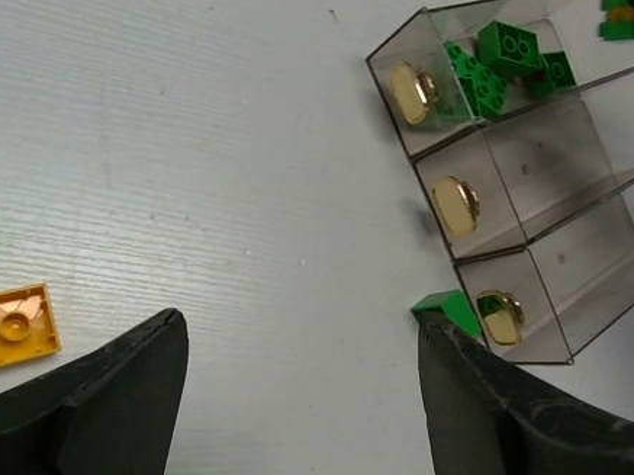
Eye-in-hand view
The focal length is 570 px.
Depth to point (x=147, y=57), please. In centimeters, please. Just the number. 32.6
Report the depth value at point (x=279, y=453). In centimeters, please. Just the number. 31.4
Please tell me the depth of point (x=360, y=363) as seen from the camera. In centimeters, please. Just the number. 35.1
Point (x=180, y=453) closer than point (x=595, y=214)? yes
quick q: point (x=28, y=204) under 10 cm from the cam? no
